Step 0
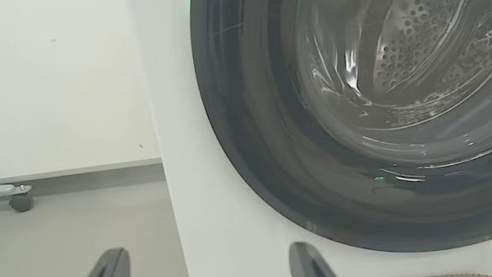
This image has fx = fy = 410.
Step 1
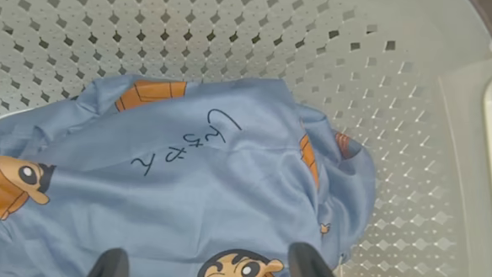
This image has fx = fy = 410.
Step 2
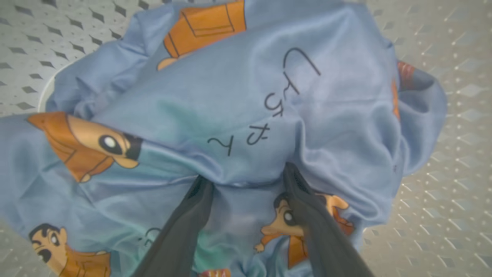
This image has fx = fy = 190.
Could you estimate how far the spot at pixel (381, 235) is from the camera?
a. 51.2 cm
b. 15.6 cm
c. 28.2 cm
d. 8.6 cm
b
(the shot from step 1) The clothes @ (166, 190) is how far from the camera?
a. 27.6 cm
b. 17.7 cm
b
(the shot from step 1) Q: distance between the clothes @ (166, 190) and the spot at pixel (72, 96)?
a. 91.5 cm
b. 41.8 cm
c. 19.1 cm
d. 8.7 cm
d
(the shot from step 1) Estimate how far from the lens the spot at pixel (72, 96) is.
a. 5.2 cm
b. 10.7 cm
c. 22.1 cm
c
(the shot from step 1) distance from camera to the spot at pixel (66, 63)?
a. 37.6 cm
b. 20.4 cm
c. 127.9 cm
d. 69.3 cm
b
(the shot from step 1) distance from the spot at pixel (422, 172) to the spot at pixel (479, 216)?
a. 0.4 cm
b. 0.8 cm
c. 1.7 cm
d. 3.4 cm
d
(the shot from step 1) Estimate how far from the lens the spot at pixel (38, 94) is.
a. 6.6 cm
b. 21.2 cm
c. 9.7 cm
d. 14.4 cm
b
